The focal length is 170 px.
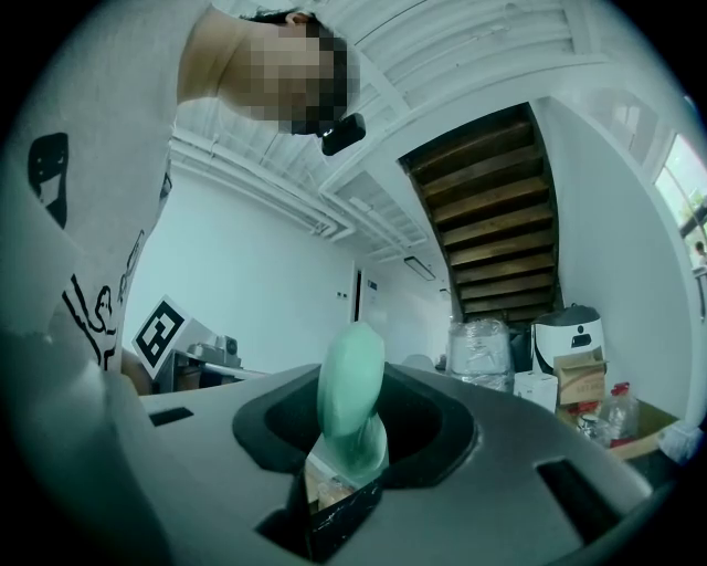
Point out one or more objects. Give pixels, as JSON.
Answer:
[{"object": "soap", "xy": [351, 398]}]

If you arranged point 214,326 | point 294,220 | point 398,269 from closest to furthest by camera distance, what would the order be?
point 214,326 < point 294,220 < point 398,269

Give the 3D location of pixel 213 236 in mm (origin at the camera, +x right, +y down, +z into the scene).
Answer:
(-1362, -441, 1305)

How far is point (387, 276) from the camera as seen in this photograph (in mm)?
3159

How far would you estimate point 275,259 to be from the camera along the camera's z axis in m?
1.747

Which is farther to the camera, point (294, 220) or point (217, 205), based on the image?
point (294, 220)

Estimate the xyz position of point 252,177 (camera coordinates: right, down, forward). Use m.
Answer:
(-0.995, -1.017, 1.324)

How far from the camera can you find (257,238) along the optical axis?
5.339 feet

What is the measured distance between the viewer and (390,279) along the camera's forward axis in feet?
10.589

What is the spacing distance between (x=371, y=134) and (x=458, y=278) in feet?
6.066

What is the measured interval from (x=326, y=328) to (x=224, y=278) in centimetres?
129.9

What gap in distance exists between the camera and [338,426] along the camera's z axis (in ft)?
0.210

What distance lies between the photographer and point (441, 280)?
4.231 metres

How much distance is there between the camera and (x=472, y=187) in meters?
1.233

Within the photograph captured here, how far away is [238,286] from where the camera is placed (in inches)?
56.23

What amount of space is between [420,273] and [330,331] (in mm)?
2125

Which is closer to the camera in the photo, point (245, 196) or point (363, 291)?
point (245, 196)

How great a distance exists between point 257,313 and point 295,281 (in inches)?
21.96
